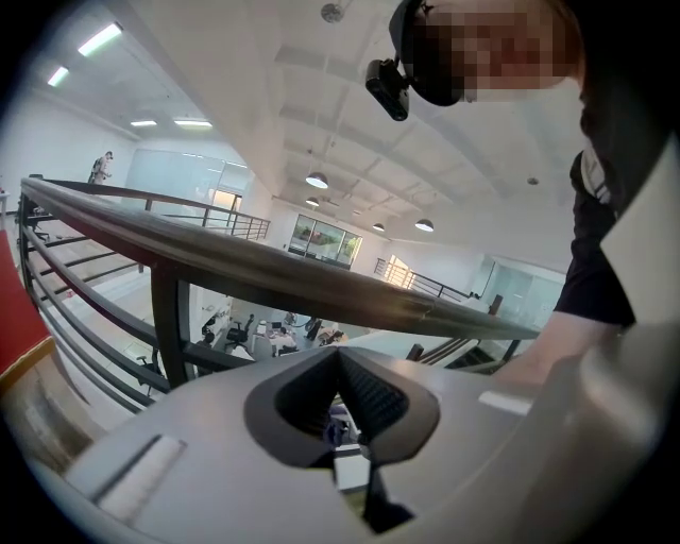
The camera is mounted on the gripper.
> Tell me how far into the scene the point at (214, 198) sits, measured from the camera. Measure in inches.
Its depth is about 145.2 in.
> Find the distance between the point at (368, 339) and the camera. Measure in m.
It's roughly 2.165 m from the lens.
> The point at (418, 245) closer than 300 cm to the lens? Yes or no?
no
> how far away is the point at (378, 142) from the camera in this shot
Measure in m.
Estimated at 3.100 m.
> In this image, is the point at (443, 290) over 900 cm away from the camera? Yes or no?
no
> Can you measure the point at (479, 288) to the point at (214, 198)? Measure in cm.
Close to 848.5 cm.
